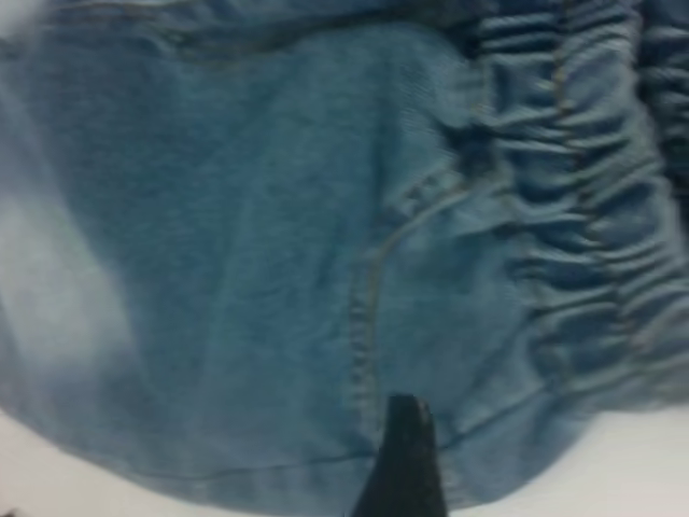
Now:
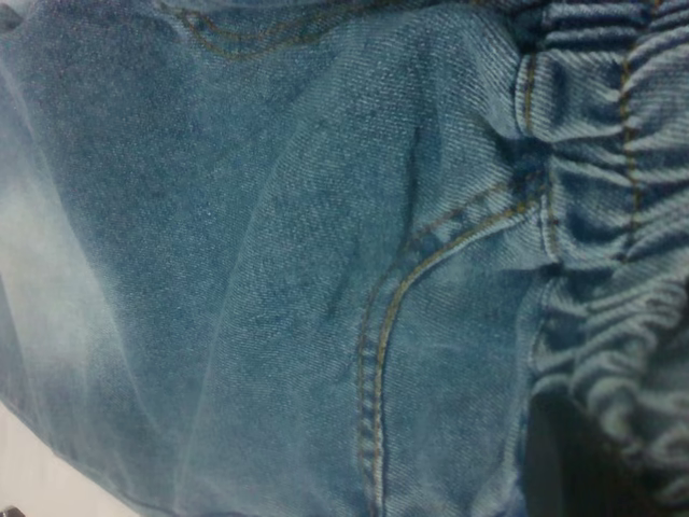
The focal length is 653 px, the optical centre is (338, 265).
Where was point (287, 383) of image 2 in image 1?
[287, 345]
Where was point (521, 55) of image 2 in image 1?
[464, 60]
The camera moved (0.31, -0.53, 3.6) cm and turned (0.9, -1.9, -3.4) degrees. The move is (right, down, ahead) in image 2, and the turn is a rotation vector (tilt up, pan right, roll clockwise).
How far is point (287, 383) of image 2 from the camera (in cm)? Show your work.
Same point in image 1: (287, 345)
Lens distortion: small
Without the rotation = (287, 345) rotated by (-0.9, 1.9, 3.4) degrees = (304, 353)
Shift in y = 353 - 383 = -30 px
Pixels from centre = 353 - 265 = 88 px
Depth = (focal length * move down - pixels from centre * move ahead) / shift = (653 * (-0.53) - 88 * 3.6) / (-30) = (-346.09 - 316.8) / (-30) = -662.89 / (-30) = 22.1 cm
